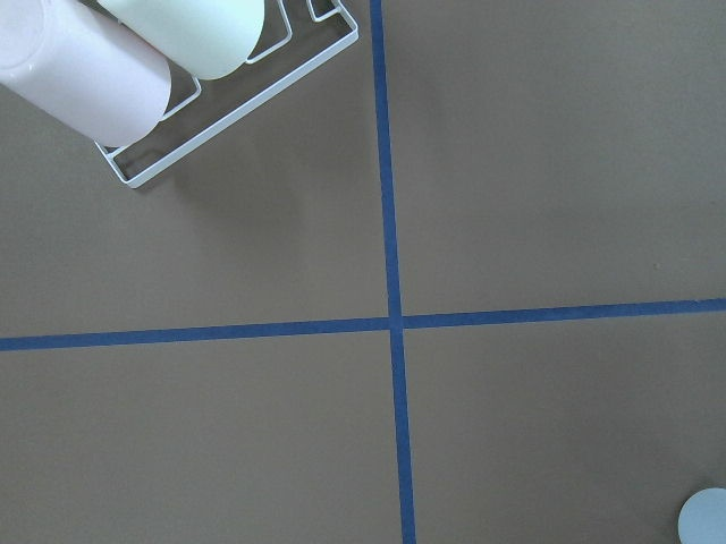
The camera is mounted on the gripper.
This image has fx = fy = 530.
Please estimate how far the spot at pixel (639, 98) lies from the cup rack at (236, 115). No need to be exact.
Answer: about 0.33 meters
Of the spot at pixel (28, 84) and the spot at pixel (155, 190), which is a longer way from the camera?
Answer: the spot at pixel (155, 190)
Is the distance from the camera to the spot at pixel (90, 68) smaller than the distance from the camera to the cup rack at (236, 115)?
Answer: yes
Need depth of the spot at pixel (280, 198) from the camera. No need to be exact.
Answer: about 0.42 meters
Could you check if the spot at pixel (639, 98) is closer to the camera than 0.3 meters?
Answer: no
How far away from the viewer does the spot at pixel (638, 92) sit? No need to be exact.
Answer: about 0.43 meters
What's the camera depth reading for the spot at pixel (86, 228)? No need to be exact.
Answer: about 0.42 meters
